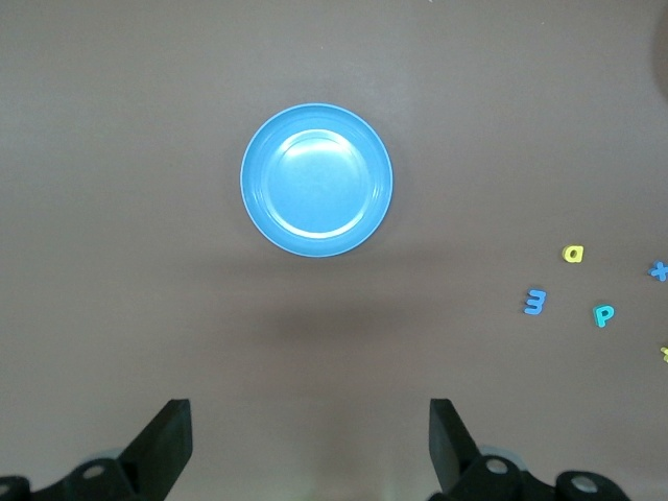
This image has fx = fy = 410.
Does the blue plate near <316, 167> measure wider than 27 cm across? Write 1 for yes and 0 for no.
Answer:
0
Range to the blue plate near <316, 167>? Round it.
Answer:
~54 cm.
